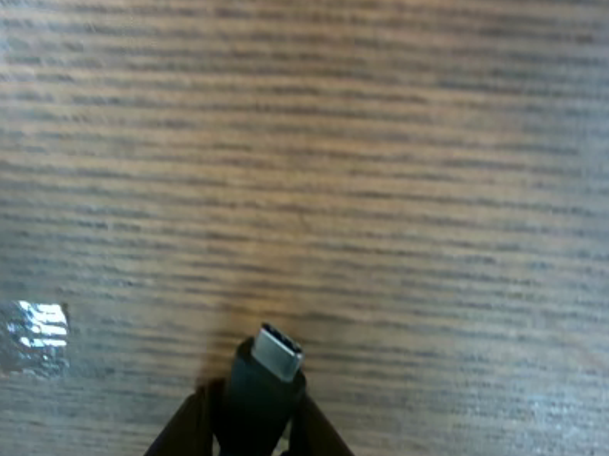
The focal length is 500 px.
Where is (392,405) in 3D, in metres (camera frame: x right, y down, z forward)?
(0.016, 0.033, 0.094)

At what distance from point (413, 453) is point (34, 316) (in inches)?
2.99

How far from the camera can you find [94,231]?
77 millimetres

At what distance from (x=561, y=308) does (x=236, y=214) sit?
55 millimetres

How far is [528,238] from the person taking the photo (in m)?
0.080

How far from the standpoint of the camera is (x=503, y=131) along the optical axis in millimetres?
73

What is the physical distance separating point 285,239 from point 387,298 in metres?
0.020

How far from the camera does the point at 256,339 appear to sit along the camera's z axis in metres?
0.083

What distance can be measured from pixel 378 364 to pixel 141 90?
0.060 meters

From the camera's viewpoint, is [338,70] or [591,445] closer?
[338,70]

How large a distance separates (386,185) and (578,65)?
29mm

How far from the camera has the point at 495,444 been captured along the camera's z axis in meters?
0.098

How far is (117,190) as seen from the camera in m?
0.074

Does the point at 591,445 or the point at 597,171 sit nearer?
the point at 597,171

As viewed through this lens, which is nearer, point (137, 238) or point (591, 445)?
point (137, 238)

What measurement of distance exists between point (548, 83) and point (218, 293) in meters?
0.057

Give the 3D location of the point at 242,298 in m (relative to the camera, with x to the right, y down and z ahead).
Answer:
(-0.010, 0.012, 0.083)

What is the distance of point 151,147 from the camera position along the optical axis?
72mm

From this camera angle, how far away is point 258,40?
6.7 cm

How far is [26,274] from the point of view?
0.080 m

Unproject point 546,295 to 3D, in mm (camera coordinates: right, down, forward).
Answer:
(39, 11, 85)
